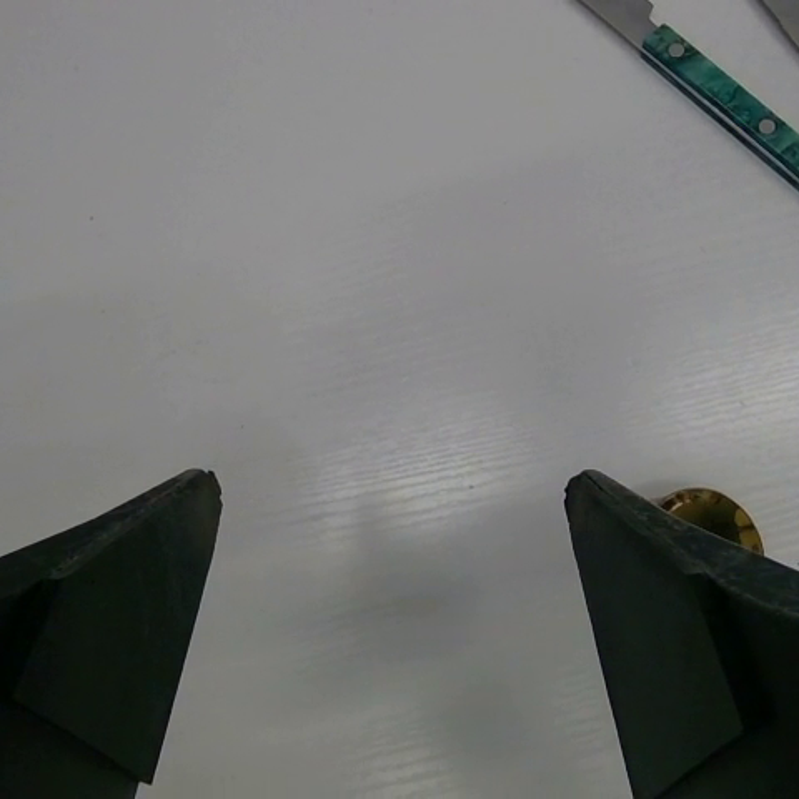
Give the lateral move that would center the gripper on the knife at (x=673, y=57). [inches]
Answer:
Right 4.2 in.
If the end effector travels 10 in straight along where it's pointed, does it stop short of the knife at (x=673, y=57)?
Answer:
No.
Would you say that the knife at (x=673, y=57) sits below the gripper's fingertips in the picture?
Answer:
No.
